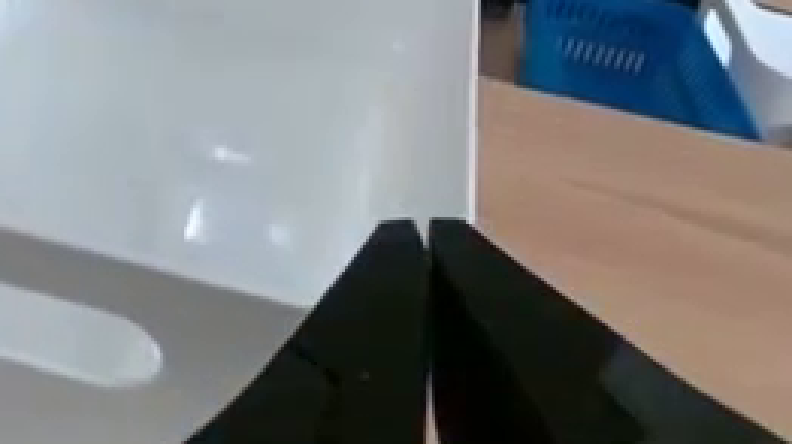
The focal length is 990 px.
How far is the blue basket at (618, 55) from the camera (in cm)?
61.3
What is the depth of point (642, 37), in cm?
64.8
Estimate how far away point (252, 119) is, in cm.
32.1
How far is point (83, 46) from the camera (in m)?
0.324
